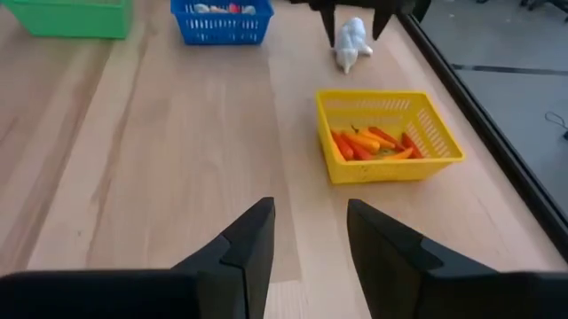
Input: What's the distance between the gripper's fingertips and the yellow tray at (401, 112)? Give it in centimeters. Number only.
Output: 32
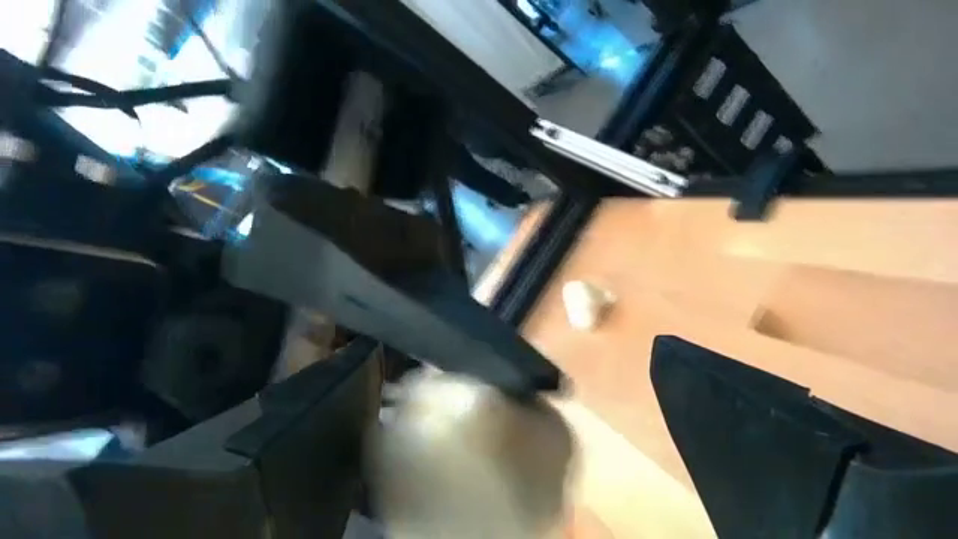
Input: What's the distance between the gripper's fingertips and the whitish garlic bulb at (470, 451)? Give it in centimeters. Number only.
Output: 4
